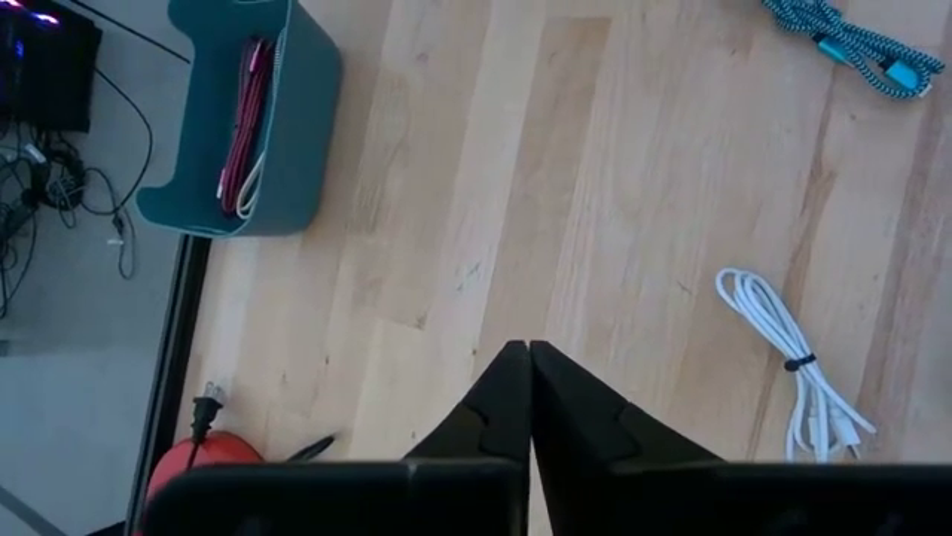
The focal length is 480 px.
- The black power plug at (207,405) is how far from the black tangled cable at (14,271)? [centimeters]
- ~250.9 cm
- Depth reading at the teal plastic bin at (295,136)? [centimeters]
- ~37.6 cm
